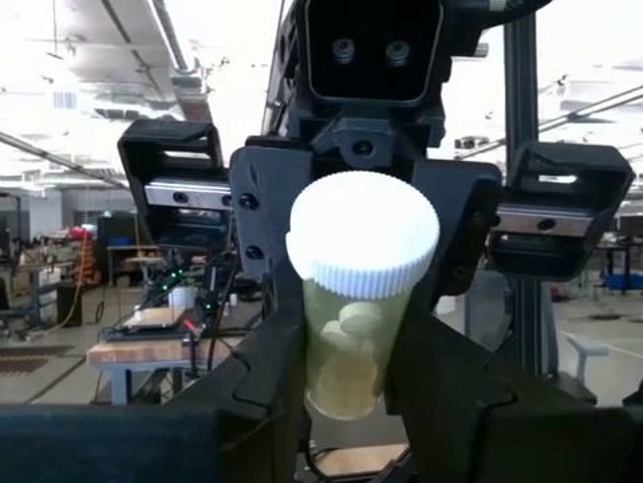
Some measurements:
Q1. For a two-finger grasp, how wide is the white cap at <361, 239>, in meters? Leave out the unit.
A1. 0.025

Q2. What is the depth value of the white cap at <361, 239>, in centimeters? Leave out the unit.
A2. 7.1

